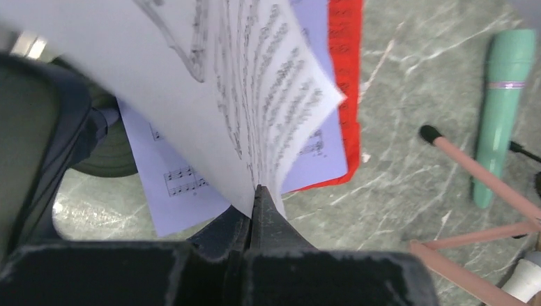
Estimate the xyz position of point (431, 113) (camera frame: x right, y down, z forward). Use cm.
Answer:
(20.4, -5.0, 38.2)

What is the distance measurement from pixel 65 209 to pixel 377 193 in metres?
0.333

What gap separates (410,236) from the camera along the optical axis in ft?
1.345

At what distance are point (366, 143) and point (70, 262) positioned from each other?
350 mm

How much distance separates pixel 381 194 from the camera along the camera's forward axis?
0.377m

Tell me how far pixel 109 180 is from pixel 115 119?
0.209ft

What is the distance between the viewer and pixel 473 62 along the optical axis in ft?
1.280

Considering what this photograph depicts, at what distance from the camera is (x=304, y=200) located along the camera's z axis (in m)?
0.339

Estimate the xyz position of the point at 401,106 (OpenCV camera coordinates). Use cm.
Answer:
(15.9, -5.5, 36.3)

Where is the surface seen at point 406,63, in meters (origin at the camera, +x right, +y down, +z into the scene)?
(0.159, -0.105, 0.353)

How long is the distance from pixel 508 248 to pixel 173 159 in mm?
559

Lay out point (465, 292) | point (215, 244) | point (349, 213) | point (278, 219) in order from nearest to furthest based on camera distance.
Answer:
point (215, 244)
point (278, 219)
point (349, 213)
point (465, 292)

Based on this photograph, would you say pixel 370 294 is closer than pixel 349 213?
Yes

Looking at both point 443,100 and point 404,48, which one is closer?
point 404,48

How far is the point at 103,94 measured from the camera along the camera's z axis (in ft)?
0.745

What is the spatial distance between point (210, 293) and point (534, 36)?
0.481 meters

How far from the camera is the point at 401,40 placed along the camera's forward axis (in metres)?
0.345

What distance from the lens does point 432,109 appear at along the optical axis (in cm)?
38.1

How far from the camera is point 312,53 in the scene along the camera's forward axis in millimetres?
306

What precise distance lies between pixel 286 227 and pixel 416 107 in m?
0.340

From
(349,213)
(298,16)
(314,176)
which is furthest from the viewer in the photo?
(349,213)

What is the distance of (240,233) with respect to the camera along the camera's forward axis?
86mm

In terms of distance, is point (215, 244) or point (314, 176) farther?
point (314, 176)
